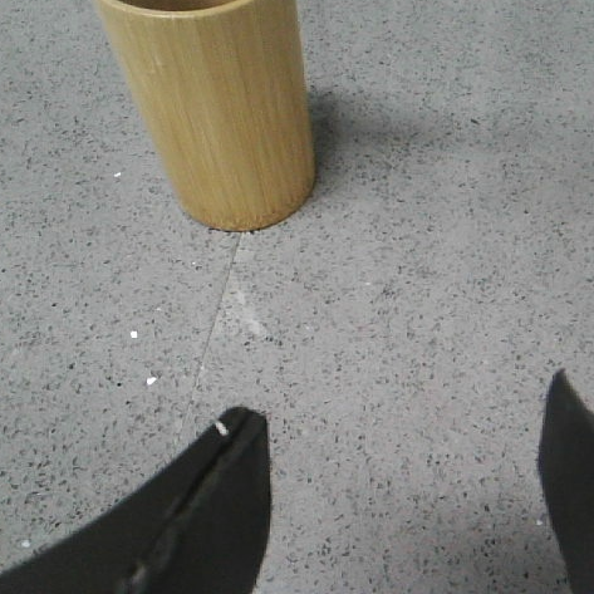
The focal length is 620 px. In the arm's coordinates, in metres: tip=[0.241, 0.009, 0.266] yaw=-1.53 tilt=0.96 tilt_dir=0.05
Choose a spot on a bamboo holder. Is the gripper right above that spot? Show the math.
Bamboo holder: at (210, 59)
Going straight down, the gripper lands at: (410, 583)
Offset right in the picture ≈ -0.074 m
Offset up in the picture ≈ 0.170 m
Picture right, in the arm's axes = (cos(yaw), sin(yaw)) = (cos(-1.53), sin(-1.53)) = (0.041, -0.999)
Picture up, in the arm's axes = (-sin(yaw), cos(yaw)) = (0.999, 0.041)
Move = offset right * picture right + offset up * picture up = -0.074 * (0.041, -0.999) + 0.170 * (0.999, 0.041) = (0.167, 0.081) m
New position = tip + move = (0.241, 0.009) + (0.167, 0.081) = (0.408, 0.090) m
Distance to move = sqrt(0.167^2 + 0.081^2) = 0.186 m
Lined up (within 0.02 m)? 0.186 >= 0.02, so no
